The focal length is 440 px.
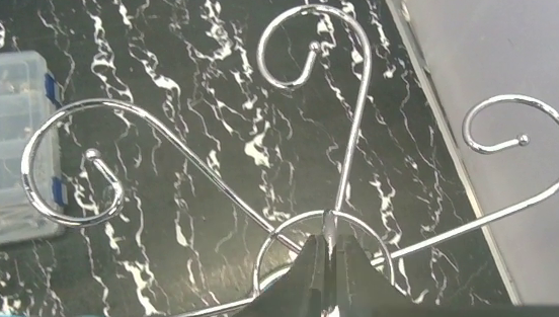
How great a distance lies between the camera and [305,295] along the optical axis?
0.289ft

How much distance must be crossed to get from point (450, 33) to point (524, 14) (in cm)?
13.8

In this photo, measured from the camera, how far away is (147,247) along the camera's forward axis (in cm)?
49.4

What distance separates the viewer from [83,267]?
48.5 centimetres

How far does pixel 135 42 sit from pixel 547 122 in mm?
483

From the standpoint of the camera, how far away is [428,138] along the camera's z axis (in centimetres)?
55.4

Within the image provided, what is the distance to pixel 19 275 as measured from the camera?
480 millimetres

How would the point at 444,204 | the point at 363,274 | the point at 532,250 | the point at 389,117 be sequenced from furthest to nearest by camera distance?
1. the point at 389,117
2. the point at 444,204
3. the point at 532,250
4. the point at 363,274

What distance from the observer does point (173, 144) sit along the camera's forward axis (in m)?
0.53

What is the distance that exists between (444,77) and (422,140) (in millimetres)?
92

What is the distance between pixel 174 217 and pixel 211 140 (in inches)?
3.93

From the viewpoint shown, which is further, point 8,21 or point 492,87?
point 8,21

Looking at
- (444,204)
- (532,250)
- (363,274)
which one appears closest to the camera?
(363,274)

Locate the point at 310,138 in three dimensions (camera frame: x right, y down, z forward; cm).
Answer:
(4.0, -2.5, 54.6)

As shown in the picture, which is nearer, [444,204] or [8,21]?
[444,204]

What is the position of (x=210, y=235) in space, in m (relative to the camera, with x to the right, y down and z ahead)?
(-0.076, 0.087, 0.502)

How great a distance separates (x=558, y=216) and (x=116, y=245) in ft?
1.53

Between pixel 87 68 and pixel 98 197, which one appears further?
pixel 87 68

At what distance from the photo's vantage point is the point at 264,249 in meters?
0.49

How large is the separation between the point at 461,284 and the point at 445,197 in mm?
107

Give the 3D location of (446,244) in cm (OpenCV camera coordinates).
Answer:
(20.3, 10.5, 50.9)

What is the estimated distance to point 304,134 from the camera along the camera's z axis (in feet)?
1.80

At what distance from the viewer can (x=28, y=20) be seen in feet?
1.90
